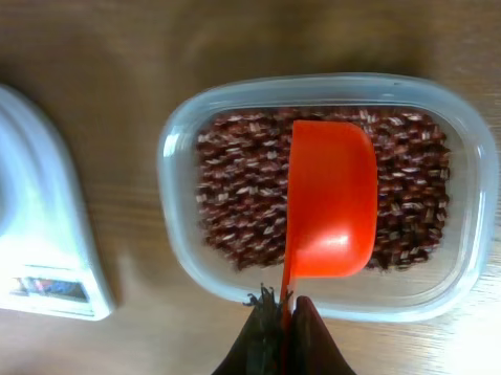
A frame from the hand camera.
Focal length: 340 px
The alignment correction needed for the orange scoop at (x=331, y=211) in the gripper's frame is 1.2 cm to the right and 2.4 cm up.
The TCP must translate sideways to align with the bowl at (x=409, y=296), by 6.0 cm to the right.
The lateral correction needed for the white scale at (x=26, y=247) is to the left.
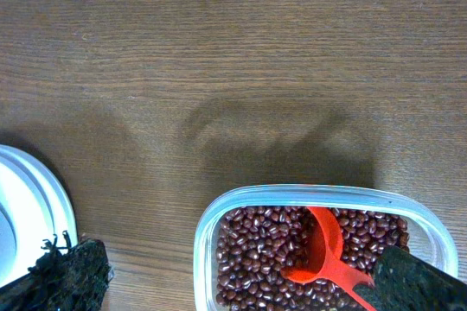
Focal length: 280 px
The alignment correction needed for the orange scoop at (x=326, y=267) in the gripper's frame is 5.3 cm to the right and 7.2 cm down.
The TCP must translate sideways to align with the container at (x=431, y=244), by 11.4 cm to the right.
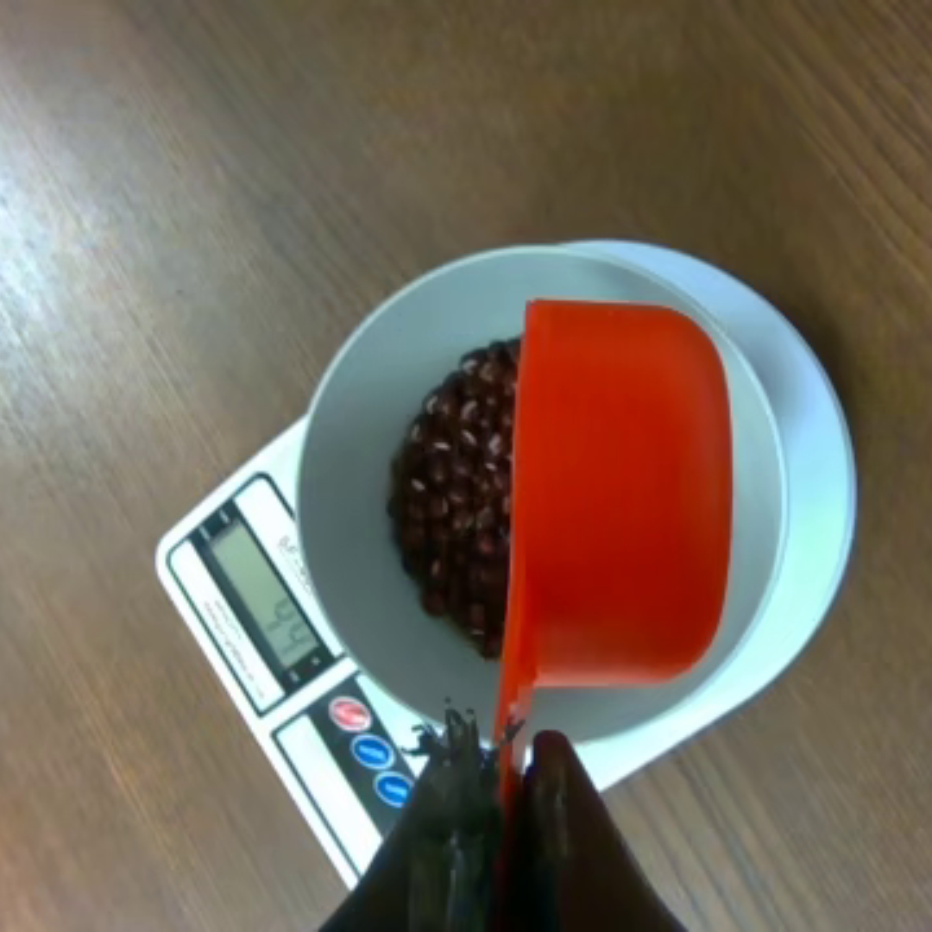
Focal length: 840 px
The alignment correction needed for the orange scoop at (x=620, y=544) in the gripper's frame is 1.2 cm to the right and 2.2 cm up.
The TCP must translate sideways to align with the white scale at (x=327, y=723), by 6.6 cm to the left.
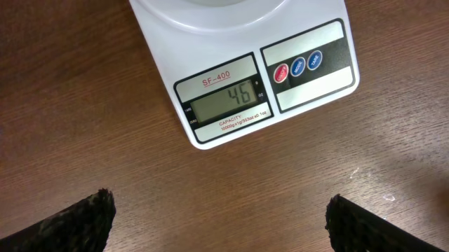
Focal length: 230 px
The alignment correction needed for the white scale at (x=255, y=56) in the gripper's frame is 2.4 cm to the right and 4.3 cm up.
The TCP must translate sideways to align with the display at (x=236, y=97), by 1.0 cm to the right.
